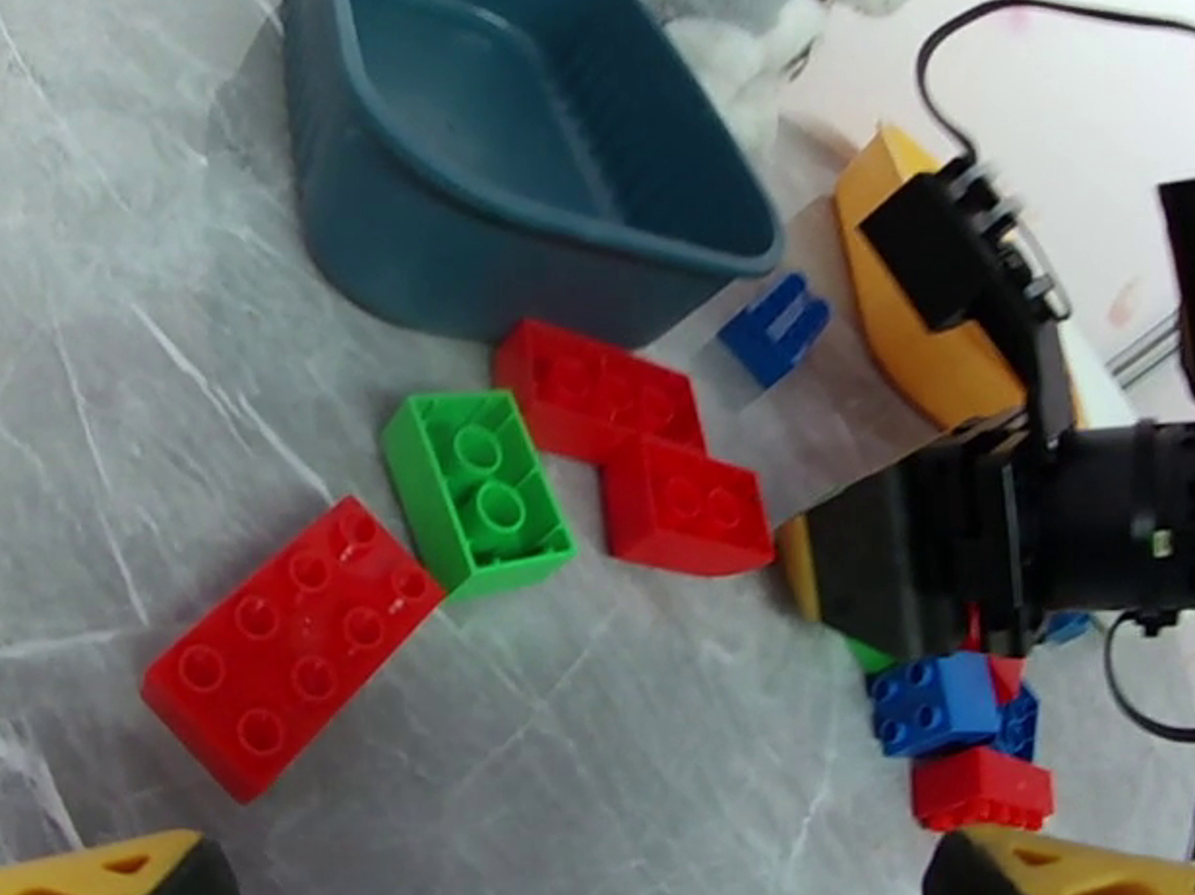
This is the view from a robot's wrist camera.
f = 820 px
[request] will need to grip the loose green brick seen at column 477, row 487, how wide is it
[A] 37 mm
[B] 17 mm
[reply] [A] 37 mm
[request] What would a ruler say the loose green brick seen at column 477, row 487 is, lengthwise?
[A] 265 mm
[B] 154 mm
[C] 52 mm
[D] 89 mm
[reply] [C] 52 mm
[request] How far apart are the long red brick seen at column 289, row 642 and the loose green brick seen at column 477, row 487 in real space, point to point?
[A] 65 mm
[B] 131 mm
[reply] [A] 65 mm
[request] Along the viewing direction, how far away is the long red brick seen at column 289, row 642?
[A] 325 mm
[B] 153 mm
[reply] [B] 153 mm
